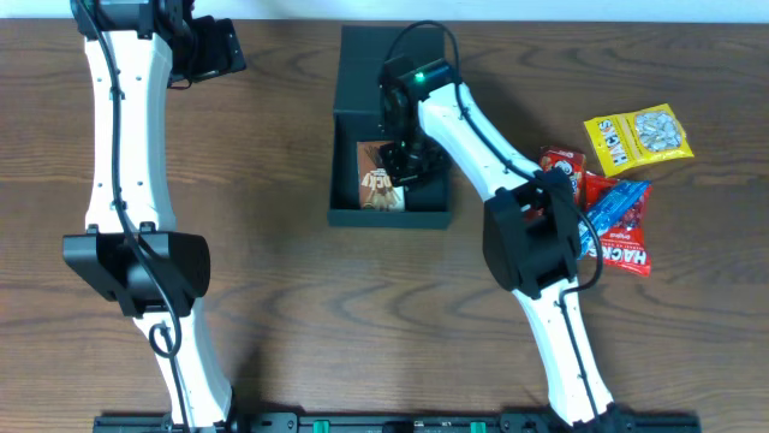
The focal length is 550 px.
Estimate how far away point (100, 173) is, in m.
0.476
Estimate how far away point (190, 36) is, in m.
0.610
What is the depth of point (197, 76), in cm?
67.7
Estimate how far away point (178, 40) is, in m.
0.577
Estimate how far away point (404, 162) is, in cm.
83.5
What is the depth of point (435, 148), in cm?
79.9
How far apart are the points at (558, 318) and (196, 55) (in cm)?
51.7
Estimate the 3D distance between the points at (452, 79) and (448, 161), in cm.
19.6
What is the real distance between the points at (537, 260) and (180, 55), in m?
0.452
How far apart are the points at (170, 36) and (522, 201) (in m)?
0.394
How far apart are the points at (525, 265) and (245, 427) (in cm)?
42.9
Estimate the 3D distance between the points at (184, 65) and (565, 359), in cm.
56.0
